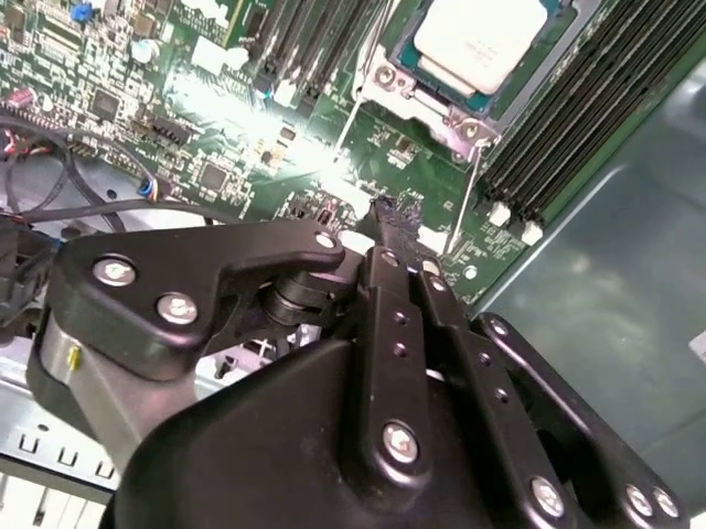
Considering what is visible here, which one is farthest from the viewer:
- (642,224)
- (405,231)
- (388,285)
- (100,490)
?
(100,490)

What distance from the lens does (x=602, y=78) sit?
0.189 metres

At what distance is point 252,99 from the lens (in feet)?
0.662

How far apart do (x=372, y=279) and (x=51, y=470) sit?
219 mm

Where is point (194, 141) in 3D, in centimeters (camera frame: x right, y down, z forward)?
(-7.6, -5.9, 21.3)

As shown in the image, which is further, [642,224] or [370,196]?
[370,196]

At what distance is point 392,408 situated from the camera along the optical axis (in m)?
0.067

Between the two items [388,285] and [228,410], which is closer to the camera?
[228,410]

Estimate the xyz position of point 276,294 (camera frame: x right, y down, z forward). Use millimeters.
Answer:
(-19, 8, 110)

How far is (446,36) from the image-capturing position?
178 mm

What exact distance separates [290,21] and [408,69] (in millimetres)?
53

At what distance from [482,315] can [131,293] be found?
0.299ft

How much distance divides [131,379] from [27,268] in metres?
0.147

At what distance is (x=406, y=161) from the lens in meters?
0.215

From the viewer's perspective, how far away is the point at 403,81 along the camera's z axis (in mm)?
191

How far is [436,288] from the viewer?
0.409 ft

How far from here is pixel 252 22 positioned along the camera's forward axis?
0.551 feet

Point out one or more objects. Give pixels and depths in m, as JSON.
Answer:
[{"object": "cpu", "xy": [483, 39], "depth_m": 0.179}]
